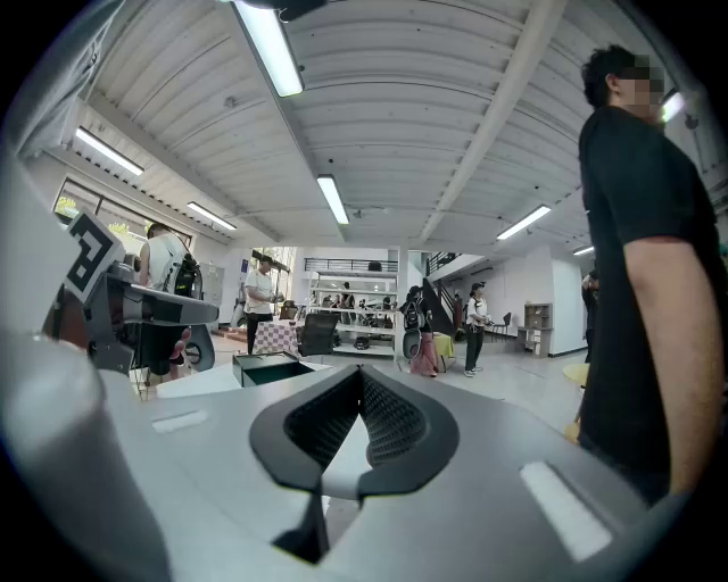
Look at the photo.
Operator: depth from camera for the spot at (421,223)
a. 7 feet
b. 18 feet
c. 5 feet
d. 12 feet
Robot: d
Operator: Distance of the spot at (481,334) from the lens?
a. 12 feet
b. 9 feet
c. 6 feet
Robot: b
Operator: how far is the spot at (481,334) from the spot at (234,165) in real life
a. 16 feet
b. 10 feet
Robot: a
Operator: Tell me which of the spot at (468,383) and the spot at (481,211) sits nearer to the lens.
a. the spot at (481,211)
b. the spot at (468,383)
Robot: b
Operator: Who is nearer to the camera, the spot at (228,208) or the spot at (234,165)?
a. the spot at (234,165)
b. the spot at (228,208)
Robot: a
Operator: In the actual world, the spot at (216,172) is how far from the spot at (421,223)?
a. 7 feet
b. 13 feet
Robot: b
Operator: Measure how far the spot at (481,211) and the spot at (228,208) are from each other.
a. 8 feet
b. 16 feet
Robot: b
